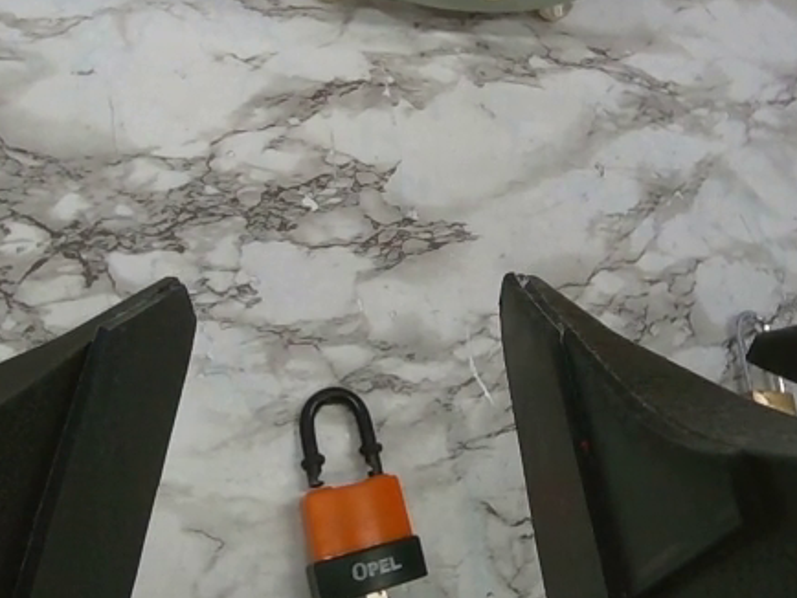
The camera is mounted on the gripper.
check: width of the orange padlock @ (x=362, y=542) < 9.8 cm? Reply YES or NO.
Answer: YES
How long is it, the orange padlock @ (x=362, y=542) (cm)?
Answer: 8.3 cm
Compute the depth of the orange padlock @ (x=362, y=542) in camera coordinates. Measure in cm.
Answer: 28.3 cm
